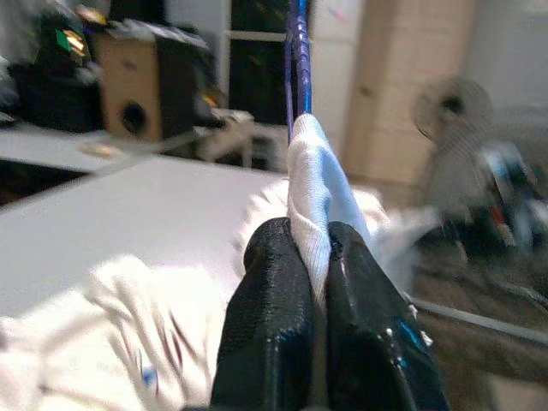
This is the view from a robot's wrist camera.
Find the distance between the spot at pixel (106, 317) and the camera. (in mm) Around 417 mm
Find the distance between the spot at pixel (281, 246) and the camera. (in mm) Around 73 mm
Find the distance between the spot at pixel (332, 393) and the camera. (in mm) Around 64 mm
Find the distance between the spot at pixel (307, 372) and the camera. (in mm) Around 62 mm
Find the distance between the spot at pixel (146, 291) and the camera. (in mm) Around 430 mm
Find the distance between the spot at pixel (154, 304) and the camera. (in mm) Around 414 mm
